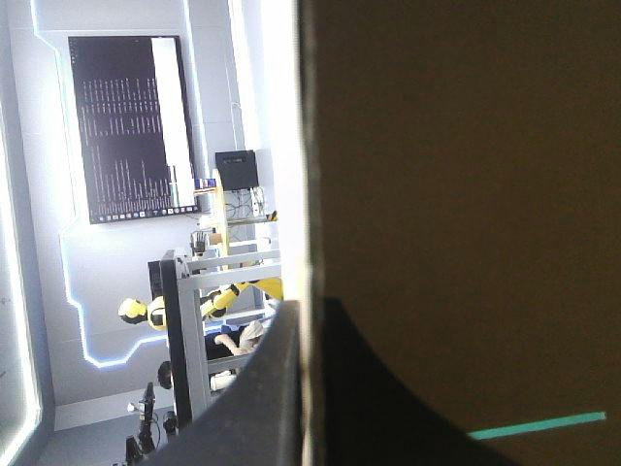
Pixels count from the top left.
What distance separates the surface at (158, 84) from the surface at (47, 114)? Use m.
Somewhere around 1.0m.

Depth to the surface at (158, 84), please. Use m.
Looks like 4.3m.

How far is the surface at (232, 60) from me, looking through this camera? Use m.
Depth: 4.5m.

